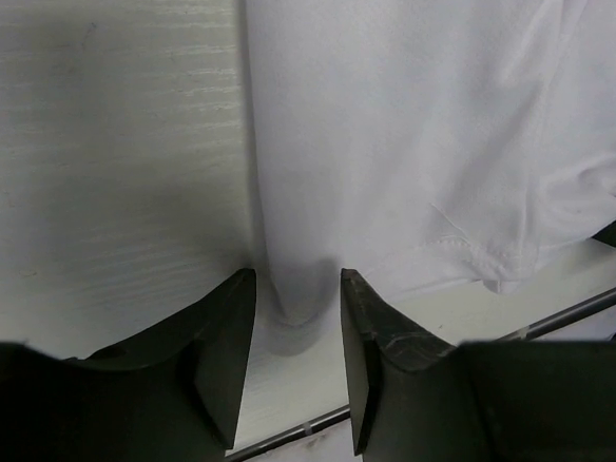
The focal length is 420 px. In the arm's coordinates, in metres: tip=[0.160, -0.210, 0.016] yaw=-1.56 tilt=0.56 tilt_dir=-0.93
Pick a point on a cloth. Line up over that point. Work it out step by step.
Cloth: at (456, 126)
Where the gripper would land: (289, 269)
Gap right in the image ≈ 0.066 m
Gap up in the image ≈ 0.045 m
Image right, in the arm's axes = (cos(yaw), sin(yaw)) = (cos(-1.56), sin(-1.56)) = (0.011, -1.000)
Image up, in the arm's axes = (-sin(yaw), cos(yaw)) = (1.000, 0.011)
Move = gap right × image right + gap up × image up = 0.066 × (0.011, -1.000) + 0.045 × (1.000, 0.011) = (0.046, -0.066) m
Target = tip + move = (0.160, -0.210) + (0.046, -0.066) = (0.206, -0.276) m
Distance to move = √(0.046² + (-0.066)²) = 0.080 m
Lined up before moving (within 0.02 m)? 0.080 ≥ 0.02, so no
